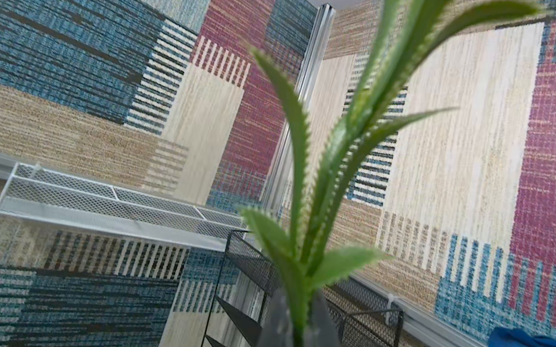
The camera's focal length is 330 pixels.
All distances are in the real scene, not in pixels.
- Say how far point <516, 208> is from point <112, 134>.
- My estimate is 25.9 in.
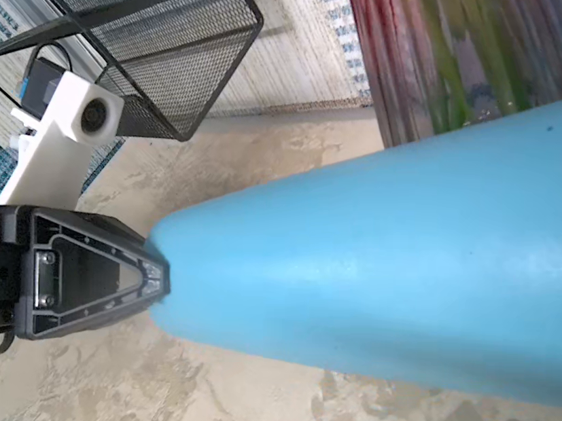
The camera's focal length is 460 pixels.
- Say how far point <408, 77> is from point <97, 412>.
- My estimate is 11.7 in.
